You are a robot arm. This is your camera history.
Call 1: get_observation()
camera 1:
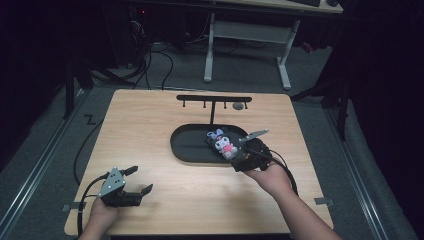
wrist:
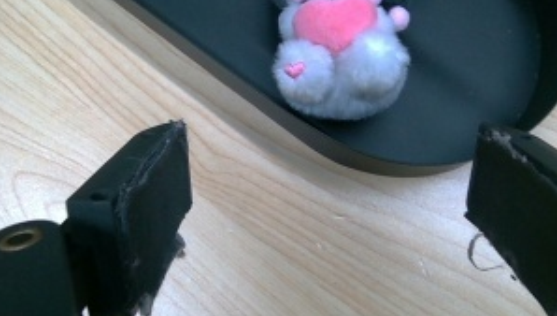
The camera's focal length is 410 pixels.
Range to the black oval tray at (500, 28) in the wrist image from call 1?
0.20 metres.
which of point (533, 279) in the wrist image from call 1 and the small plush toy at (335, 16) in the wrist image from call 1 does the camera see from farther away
The small plush toy at (335, 16) in the wrist image from call 1.
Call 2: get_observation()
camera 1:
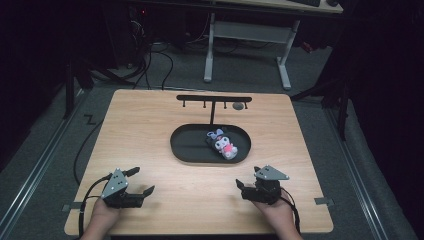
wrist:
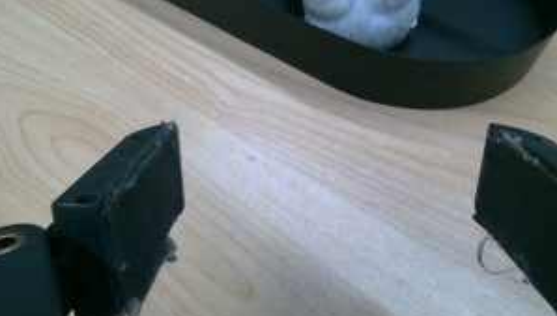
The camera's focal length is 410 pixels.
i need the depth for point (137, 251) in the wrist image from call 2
0.08 metres.
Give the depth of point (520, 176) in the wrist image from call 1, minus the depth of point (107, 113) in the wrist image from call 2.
-0.10 metres.
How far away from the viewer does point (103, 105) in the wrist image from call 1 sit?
0.20 metres.
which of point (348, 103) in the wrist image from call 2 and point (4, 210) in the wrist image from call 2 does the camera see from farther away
Point (348, 103) in the wrist image from call 2.
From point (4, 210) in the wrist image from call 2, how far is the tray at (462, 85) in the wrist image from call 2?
0.18 metres.
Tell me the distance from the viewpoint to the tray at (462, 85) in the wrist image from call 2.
0.17 metres.
